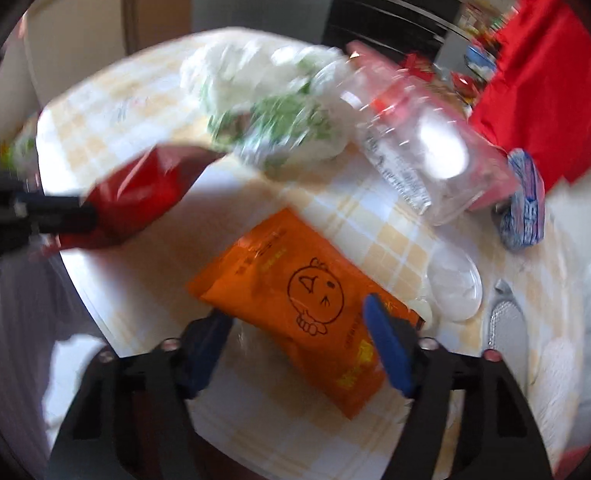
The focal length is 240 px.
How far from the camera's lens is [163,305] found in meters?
0.13

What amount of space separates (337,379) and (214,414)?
72 mm

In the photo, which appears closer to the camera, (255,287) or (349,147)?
(255,287)

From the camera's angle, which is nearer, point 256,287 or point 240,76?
point 256,287

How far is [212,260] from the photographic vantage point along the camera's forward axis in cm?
14.5

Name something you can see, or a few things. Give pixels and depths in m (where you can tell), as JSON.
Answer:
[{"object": "orange snack packet", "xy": [299, 277], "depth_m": 0.107}, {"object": "mesh scoop", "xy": [507, 331]}, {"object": "blue-white packet", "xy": [524, 208]}, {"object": "clear lid", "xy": [455, 285]}, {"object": "red wrapper", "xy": [145, 184], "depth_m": 0.095}]

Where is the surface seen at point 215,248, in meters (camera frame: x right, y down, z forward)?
(-0.052, 0.006, 0.150)

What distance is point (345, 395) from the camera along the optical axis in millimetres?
103

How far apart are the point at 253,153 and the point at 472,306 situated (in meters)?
0.22

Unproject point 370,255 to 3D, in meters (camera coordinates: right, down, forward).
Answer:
(0.054, 0.011, 0.166)

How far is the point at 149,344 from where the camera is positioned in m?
0.11

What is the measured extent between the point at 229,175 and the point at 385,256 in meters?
0.14

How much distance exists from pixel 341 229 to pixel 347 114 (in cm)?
9.9

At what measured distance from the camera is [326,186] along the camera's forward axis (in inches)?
7.49

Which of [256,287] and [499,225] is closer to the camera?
[256,287]

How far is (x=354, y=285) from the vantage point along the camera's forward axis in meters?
0.12

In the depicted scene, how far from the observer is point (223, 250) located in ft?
0.49

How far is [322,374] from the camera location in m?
0.10
